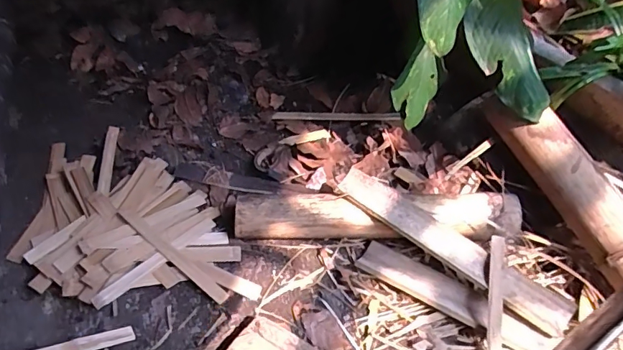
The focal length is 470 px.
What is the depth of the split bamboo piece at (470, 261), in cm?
68.4
